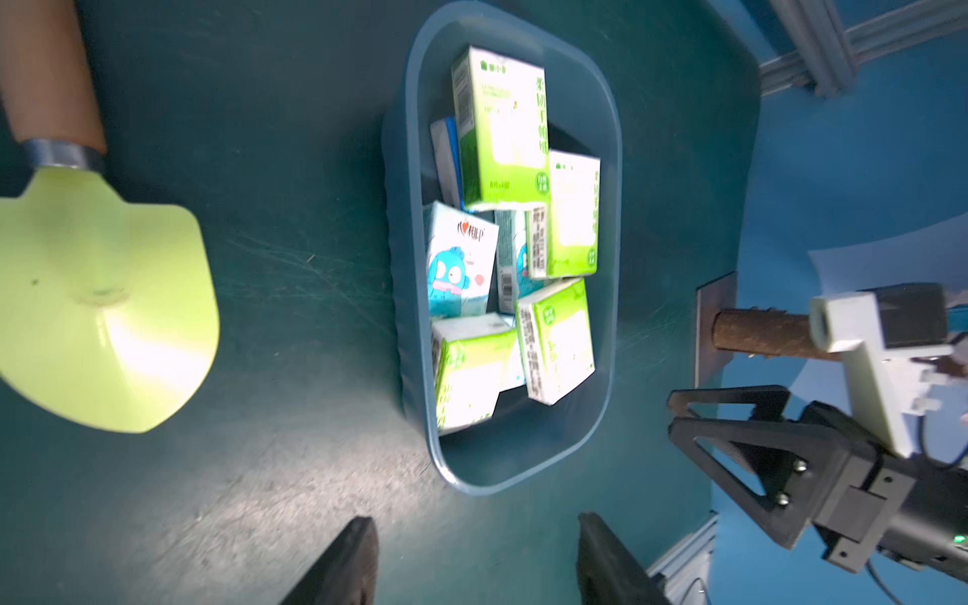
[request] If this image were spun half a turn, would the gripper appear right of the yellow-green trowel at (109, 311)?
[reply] No.
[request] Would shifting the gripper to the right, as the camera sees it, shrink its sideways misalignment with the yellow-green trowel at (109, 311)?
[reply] No.
